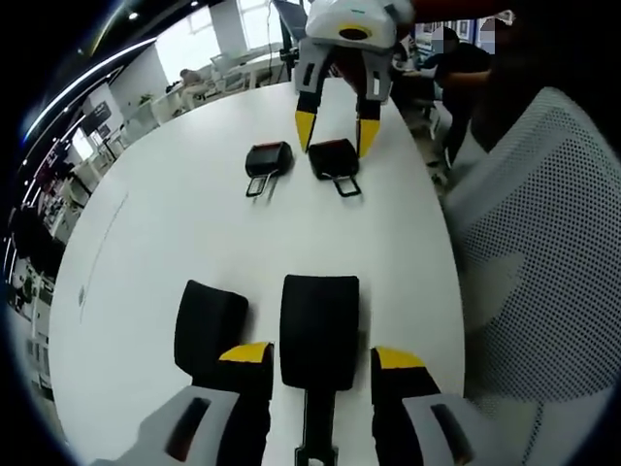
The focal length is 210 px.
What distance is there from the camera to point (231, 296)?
0.141m

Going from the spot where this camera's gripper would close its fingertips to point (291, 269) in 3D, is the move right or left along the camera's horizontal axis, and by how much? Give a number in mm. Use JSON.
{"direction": "left", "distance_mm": 27}

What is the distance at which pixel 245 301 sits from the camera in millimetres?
154

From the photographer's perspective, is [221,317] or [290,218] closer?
[221,317]

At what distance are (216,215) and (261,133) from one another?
178 mm

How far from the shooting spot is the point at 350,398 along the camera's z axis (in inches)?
4.73

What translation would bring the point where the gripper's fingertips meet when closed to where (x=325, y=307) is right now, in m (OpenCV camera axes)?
(0.001, -0.021, 0.009)

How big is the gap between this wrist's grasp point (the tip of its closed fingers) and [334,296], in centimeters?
3.0

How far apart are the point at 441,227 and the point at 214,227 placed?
0.241 m

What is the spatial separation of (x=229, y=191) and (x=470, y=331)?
30.7 centimetres

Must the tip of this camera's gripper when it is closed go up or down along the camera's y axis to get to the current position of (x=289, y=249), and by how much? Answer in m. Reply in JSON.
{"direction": "up", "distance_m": 0.056}

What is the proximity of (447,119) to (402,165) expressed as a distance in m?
0.731

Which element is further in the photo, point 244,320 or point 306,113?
point 306,113

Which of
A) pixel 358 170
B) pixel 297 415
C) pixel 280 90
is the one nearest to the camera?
pixel 297 415

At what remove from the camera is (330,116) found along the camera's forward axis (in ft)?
0.999

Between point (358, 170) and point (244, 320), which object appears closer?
point (244, 320)

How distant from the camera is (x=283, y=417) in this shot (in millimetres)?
115

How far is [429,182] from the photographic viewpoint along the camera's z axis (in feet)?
0.690

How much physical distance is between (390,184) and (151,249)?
31.1 cm

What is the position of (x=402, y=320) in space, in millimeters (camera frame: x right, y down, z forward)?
(66, 58, 145)

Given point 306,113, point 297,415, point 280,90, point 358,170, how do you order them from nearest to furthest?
1. point 297,415
2. point 306,113
3. point 358,170
4. point 280,90

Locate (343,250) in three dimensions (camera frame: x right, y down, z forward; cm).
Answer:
(2.1, 0.4, 17.9)

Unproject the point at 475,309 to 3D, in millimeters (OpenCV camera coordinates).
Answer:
(145, 58, 143)

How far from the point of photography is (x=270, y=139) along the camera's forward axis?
0.938 feet

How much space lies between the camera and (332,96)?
0.361 m

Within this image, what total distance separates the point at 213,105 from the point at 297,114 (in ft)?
1.774

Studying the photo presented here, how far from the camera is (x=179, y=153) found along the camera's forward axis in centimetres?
32.8
